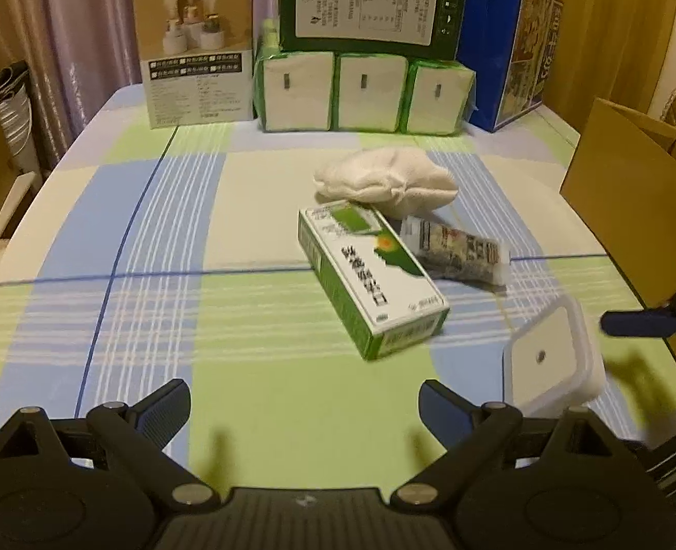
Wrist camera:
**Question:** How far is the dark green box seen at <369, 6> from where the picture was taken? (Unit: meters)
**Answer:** Approximately 0.328 meters

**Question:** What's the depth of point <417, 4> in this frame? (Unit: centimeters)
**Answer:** Approximately 32.9 centimeters

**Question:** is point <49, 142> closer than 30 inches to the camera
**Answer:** No

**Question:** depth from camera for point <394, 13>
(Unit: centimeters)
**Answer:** Approximately 33.5 centimeters

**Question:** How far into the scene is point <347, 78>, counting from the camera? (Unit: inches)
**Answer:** Approximately 14.9 inches

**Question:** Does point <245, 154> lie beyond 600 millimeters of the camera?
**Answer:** No

